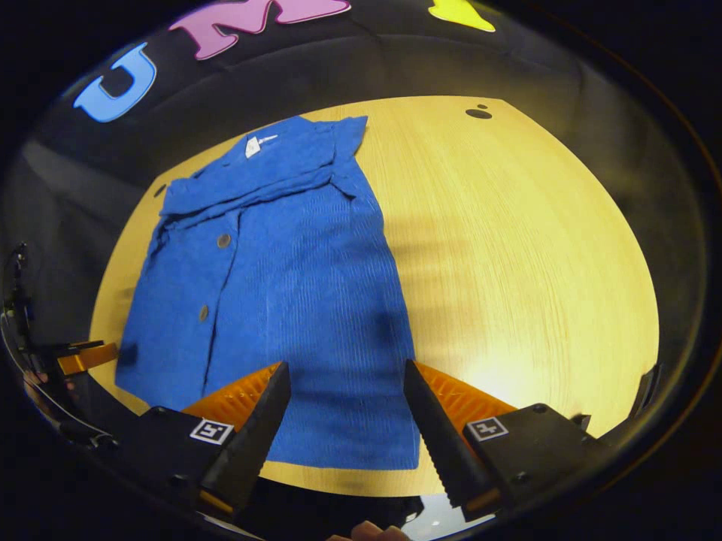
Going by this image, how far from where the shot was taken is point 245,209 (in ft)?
0.998

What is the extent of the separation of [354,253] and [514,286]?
0.510ft

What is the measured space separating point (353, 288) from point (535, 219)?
0.224m

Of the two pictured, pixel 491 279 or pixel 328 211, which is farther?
pixel 328 211

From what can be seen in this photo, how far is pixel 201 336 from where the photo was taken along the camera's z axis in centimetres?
21.4

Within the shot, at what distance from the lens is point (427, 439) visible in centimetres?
8.8

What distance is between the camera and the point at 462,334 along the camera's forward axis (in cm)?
18.1

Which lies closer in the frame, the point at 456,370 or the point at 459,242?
the point at 456,370

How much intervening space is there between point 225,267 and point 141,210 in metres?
0.594

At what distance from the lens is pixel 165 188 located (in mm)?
492

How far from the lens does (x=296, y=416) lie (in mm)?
162

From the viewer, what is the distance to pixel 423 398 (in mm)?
105

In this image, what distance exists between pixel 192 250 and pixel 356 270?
0.818ft

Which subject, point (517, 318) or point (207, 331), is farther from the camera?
point (207, 331)

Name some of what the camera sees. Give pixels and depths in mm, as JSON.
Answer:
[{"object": "pale wooden table", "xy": [521, 263], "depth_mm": 198}, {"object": "white neck label", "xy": [252, 145], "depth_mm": 432}, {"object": "blue ribbed button-front garment", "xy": [281, 279], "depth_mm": 234}]

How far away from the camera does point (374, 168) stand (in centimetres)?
30.4

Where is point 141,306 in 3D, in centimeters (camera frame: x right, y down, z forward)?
(-32.8, 6.0, 24.4)

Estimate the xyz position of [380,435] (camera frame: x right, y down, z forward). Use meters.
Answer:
(0.019, 0.144, 0.145)
